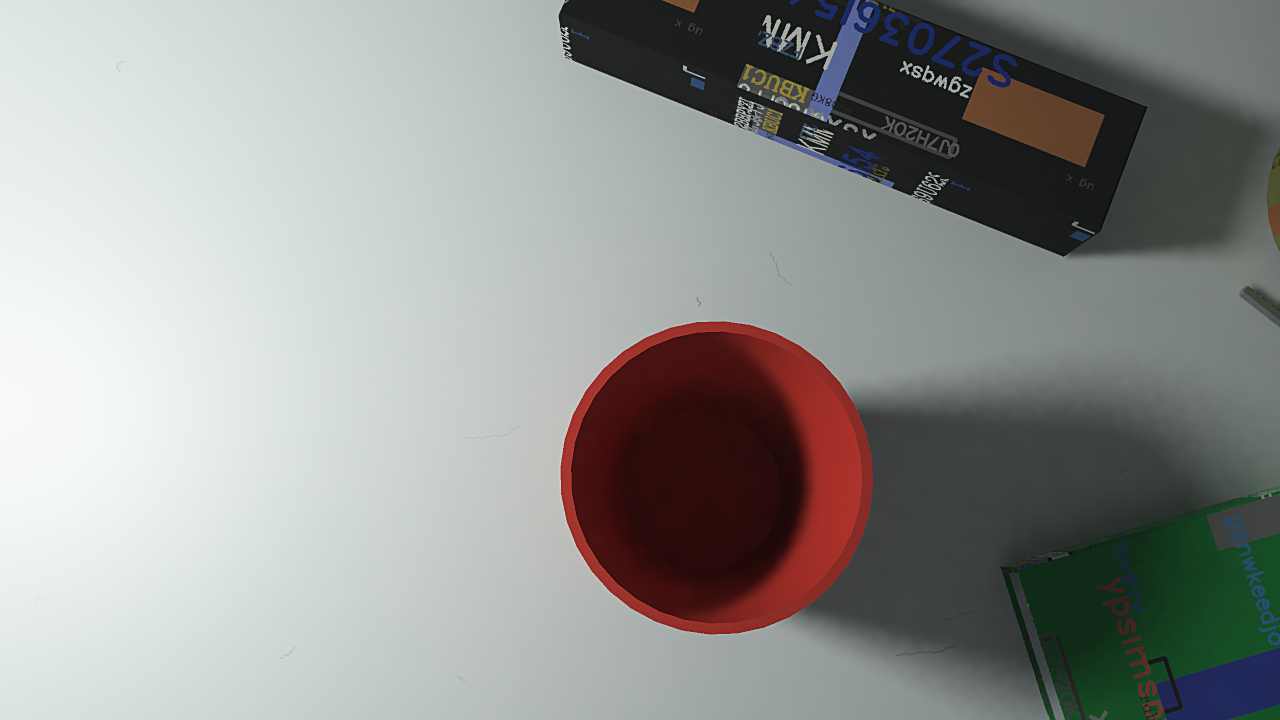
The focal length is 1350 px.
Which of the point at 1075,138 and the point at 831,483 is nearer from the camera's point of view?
the point at 831,483

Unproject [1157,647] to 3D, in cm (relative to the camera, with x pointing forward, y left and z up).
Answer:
(44.6, -17.1, -9.5)

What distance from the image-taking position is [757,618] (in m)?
0.371

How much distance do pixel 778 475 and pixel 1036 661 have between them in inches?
4.30

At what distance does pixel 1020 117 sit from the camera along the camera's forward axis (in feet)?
1.477

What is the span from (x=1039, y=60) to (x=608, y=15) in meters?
0.163

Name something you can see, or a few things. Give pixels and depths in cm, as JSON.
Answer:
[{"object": "box", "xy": [880, 102], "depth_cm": 45.1}]

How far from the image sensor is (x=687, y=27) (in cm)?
45.5

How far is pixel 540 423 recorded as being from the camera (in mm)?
477

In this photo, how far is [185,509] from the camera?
473mm

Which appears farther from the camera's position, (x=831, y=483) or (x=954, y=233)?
(x=954, y=233)

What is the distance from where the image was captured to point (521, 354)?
48.1 centimetres

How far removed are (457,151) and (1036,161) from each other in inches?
8.01

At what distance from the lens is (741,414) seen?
464 millimetres

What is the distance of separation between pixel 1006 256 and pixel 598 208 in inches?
5.84

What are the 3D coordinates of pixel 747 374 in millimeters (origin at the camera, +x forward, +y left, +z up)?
(418, -33, -4)

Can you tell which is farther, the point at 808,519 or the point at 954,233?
the point at 954,233

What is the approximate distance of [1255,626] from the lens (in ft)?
1.465
